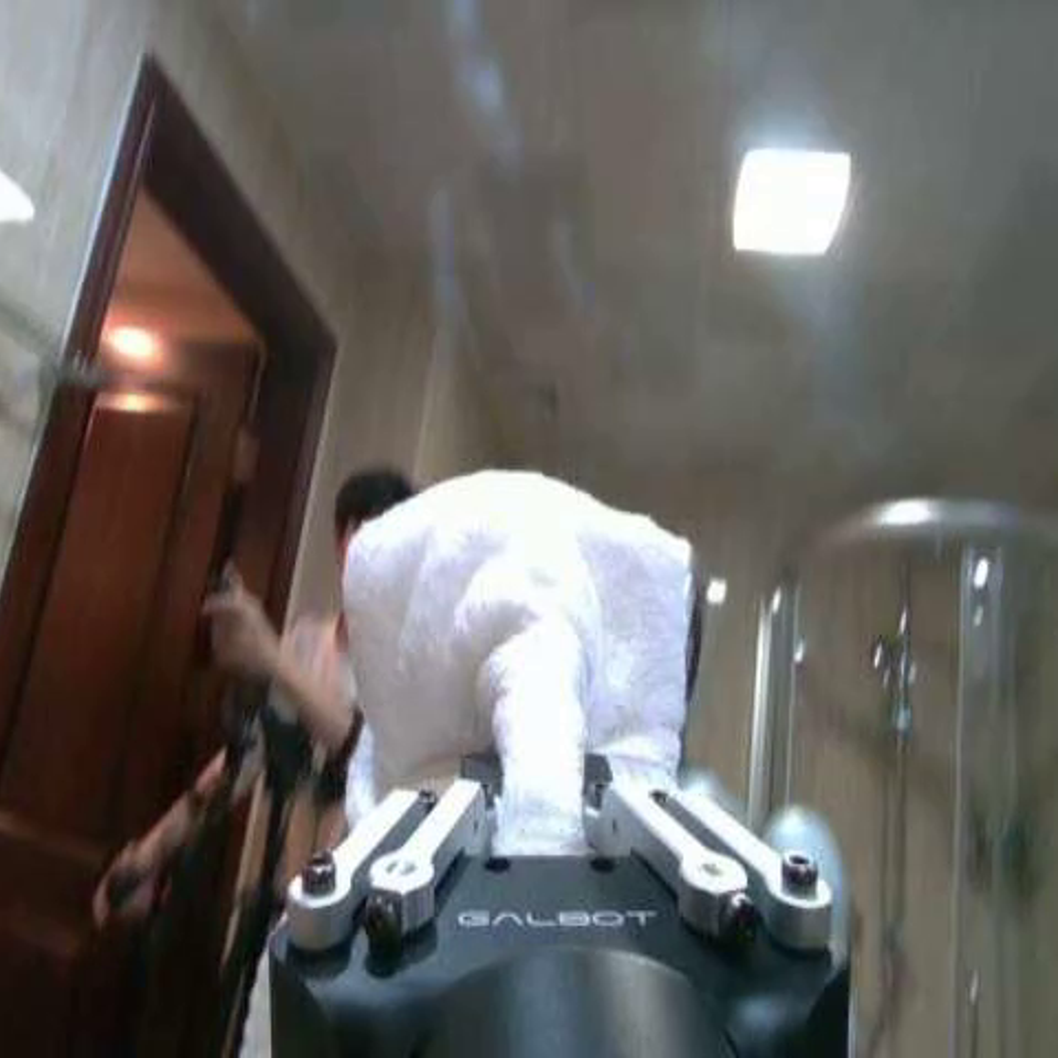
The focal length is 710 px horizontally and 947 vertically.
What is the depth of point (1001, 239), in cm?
160.1
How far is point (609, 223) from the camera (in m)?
1.80
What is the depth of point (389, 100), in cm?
162.0
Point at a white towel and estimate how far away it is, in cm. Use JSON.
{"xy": [516, 607], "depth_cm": 20.7}
